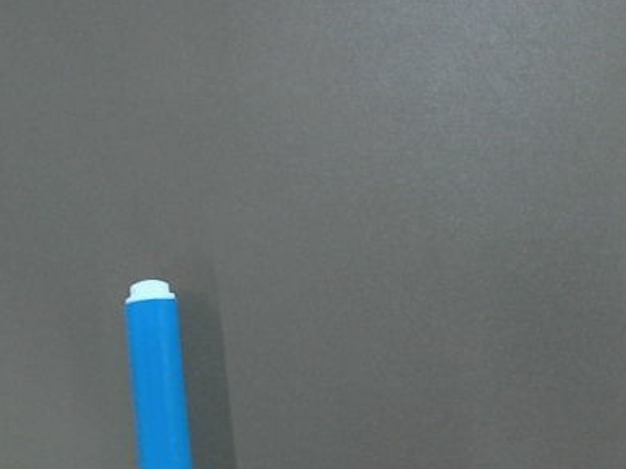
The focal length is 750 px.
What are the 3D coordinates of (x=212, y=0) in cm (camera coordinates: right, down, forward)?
(-3.5, -8.1, 25.3)

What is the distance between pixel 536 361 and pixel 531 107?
7.8 centimetres

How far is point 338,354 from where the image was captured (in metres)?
0.23

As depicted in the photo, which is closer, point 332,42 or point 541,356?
point 541,356

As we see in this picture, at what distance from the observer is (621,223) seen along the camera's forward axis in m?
0.23

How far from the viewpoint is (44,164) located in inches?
9.77

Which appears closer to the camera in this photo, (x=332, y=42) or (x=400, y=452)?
(x=400, y=452)

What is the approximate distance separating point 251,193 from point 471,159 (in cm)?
7.1

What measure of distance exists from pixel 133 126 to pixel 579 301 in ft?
0.50

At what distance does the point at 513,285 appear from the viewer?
0.756 feet

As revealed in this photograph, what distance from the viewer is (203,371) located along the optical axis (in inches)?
9.17

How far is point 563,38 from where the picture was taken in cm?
24.2

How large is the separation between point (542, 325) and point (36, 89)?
0.18m

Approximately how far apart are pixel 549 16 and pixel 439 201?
71 mm

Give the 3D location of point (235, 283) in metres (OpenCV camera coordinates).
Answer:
(-0.025, 0.016, 0.237)

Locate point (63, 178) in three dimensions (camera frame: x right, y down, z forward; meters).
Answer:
(-0.084, -0.019, 0.247)

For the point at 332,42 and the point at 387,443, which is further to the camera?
the point at 332,42

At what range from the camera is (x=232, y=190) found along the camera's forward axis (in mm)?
242

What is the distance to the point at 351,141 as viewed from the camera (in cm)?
24.1

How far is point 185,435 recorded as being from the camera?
0.22 meters

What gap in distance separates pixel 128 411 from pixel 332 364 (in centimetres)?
6.5
